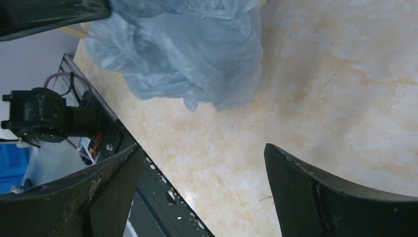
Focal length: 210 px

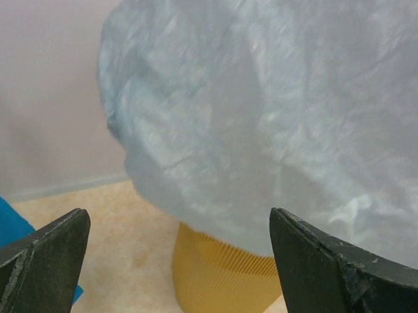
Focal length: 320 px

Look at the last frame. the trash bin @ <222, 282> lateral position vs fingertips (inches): right: 3
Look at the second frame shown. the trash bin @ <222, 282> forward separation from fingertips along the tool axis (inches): 5
